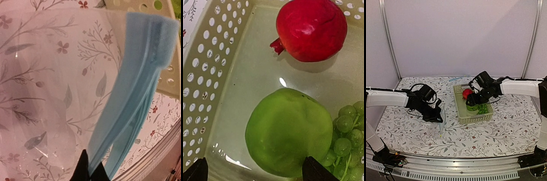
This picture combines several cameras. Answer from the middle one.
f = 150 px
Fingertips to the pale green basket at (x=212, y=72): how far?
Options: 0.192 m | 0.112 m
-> 0.112 m
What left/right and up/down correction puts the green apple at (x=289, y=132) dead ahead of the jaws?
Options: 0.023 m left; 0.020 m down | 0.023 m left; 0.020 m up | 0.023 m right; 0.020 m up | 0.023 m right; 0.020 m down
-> 0.023 m right; 0.020 m up
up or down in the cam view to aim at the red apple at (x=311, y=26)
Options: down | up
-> up
